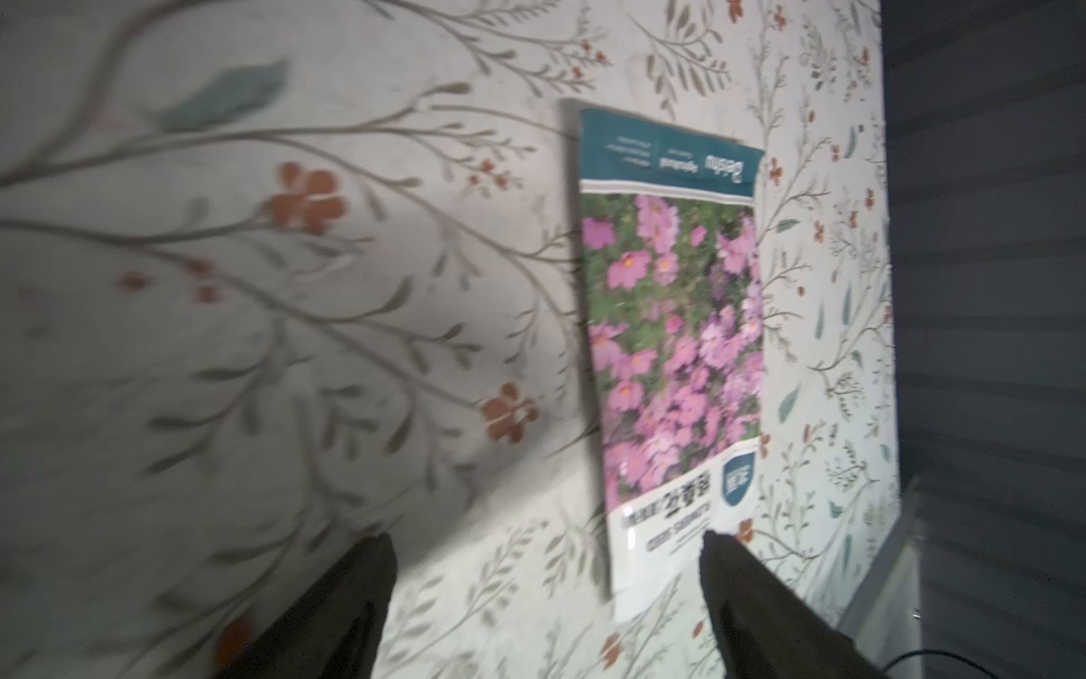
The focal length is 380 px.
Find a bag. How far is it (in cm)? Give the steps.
Pixel: (669, 232)
Edges: (671, 128), (673, 576)
Size in pixels = sqrt((673 - 671)^2 + (576 - 128)^2) = 448 px
True size: about 16.9 cm
Distance from the camera = focal length * true size / size in pixels = 380 * 16.9 / 448 = 14.3 cm
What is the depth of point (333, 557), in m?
0.094
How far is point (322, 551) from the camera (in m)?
0.092
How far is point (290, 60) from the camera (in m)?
0.085
